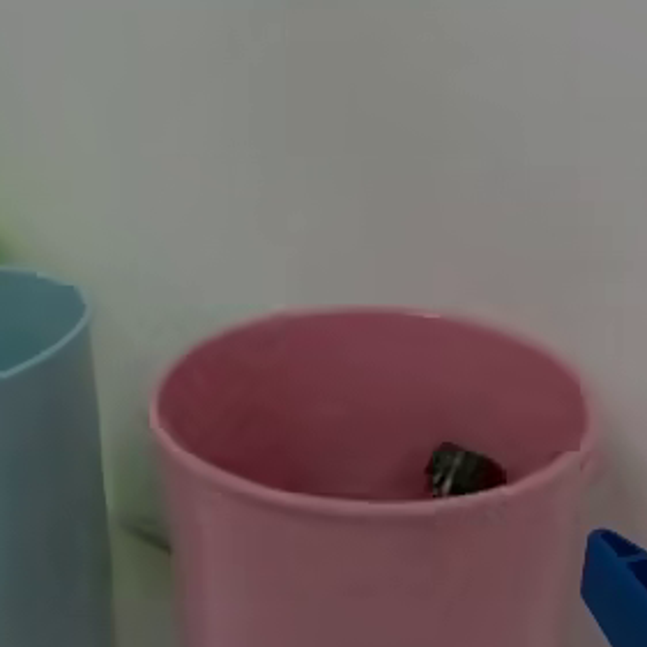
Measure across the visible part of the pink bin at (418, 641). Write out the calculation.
True size ~ 13.7 cm
Edges: (185, 641), (558, 641)
Size in the image = 558 - 185 = 373 px
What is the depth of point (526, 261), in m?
0.378
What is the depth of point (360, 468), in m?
0.428
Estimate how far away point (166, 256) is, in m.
0.529
